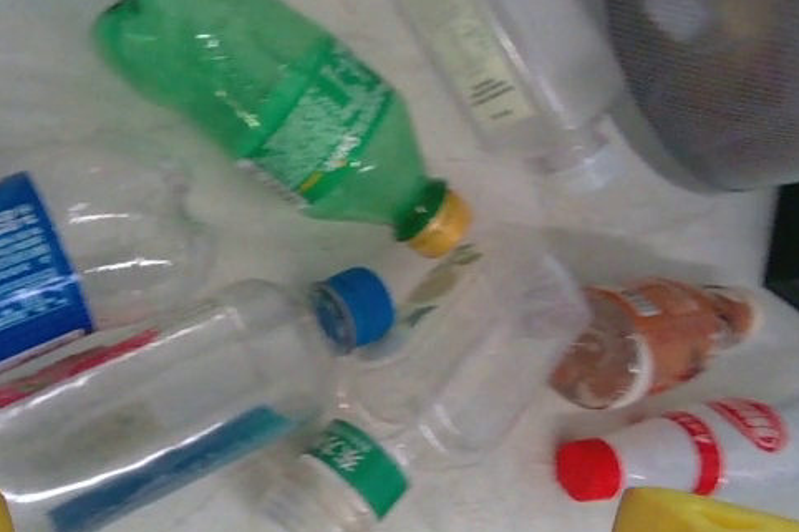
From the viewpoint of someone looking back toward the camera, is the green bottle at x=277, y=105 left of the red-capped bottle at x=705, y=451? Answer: No
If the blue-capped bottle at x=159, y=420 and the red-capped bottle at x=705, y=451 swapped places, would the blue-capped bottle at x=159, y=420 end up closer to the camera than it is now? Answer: No
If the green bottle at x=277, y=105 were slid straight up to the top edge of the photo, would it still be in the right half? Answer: No
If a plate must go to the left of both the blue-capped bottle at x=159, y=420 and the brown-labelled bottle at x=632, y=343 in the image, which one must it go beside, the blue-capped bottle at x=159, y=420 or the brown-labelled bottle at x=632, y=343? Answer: The blue-capped bottle
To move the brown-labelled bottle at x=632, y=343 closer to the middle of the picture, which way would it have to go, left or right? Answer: Left
